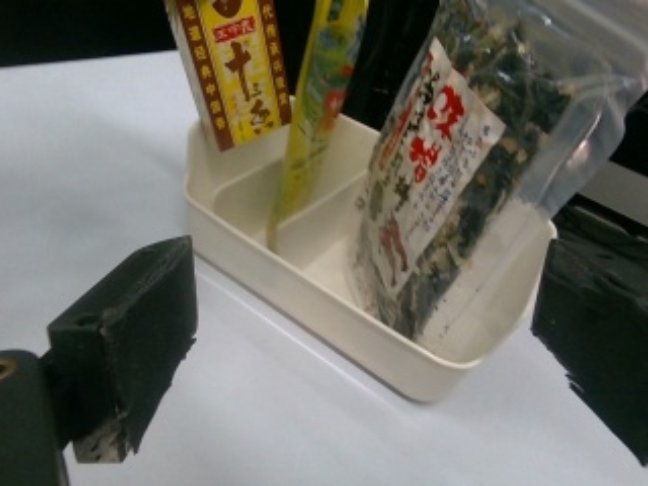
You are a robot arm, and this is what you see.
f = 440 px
The tray at pixel (379, 351) vs the surface at (570, 227): is the first one farther from the camera? Write 1 for yes and 0 for no. 0
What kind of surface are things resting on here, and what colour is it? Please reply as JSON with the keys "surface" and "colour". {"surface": "smooth, flat tabletop", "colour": "white"}
need distance the tray at pixel (379, 351) to the surface at (231, 418)
Roughly is fine. 4 inches
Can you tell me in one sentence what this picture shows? Two black gripper fingers reach toward an off-white bin holding a yellow-and-brown box, a slim yellow packet and a clear bag of dark dried food.
Which is at less depth: the surface at (339, 308) or the surface at (108, 262)? the surface at (339, 308)
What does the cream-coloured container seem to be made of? It seems to be made of smooth, hard plastic.
